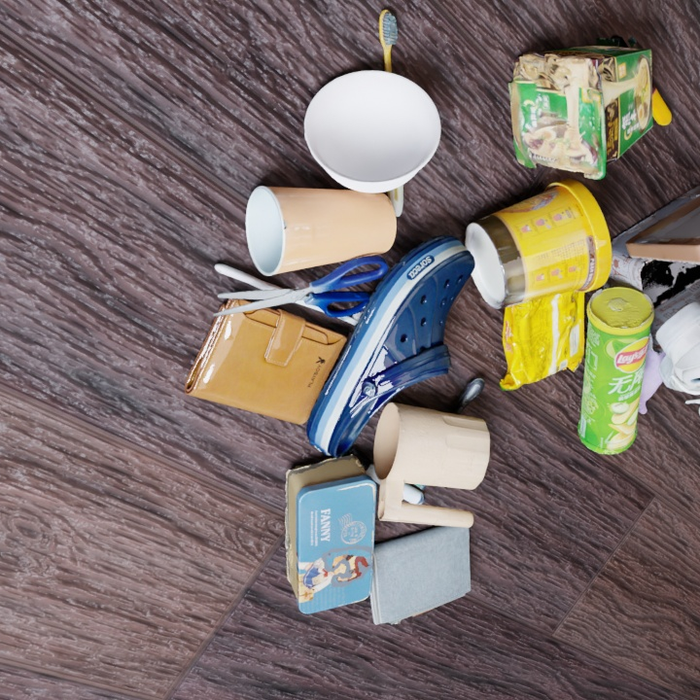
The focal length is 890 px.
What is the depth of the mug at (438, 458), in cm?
94.4
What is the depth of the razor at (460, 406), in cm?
100.7
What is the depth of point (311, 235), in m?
0.773
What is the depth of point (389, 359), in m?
0.829
